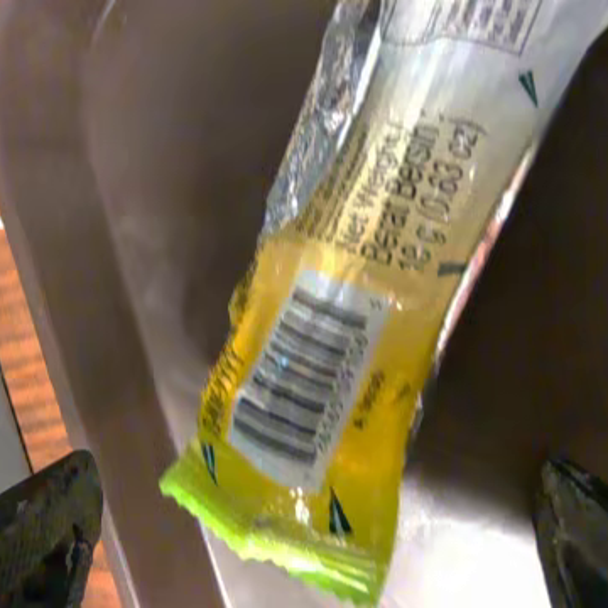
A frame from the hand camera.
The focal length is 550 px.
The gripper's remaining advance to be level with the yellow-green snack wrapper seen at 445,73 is 0.010m.
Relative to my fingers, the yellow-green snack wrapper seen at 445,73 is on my right.
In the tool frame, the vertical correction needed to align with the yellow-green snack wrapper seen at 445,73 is 0.068m up.
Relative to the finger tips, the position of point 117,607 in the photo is lower.
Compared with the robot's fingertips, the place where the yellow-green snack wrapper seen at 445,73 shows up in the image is higher.
